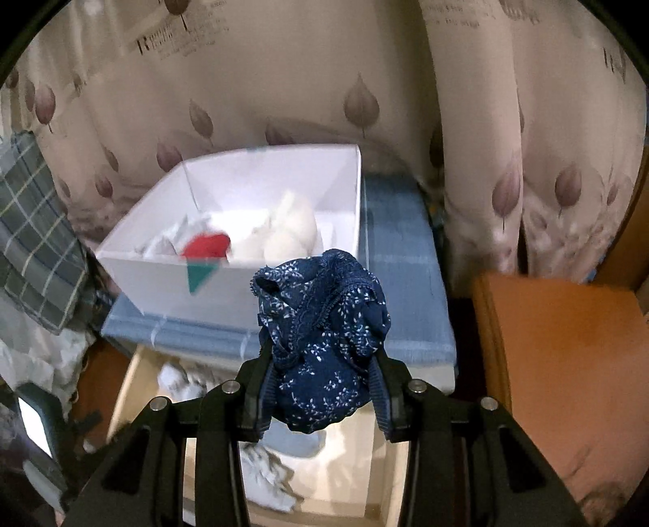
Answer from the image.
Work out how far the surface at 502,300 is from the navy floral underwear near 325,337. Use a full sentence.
A straight line from the surface at 502,300 to the navy floral underwear near 325,337 would be 23.4 cm long.
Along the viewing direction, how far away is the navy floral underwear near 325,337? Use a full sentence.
From where the picture was taken, the navy floral underwear near 325,337 is about 10.5 cm away.
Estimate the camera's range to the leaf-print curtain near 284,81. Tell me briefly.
The leaf-print curtain near 284,81 sits 29.3 cm from the camera.
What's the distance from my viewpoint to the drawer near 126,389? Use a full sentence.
Along the camera's viewing axis, the drawer near 126,389 is 27.1 cm out.
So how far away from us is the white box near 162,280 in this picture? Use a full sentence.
Along the camera's viewing axis, the white box near 162,280 is 21.4 cm out.
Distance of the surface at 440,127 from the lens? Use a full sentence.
From the lens, the surface at 440,127 is about 32.5 cm away.
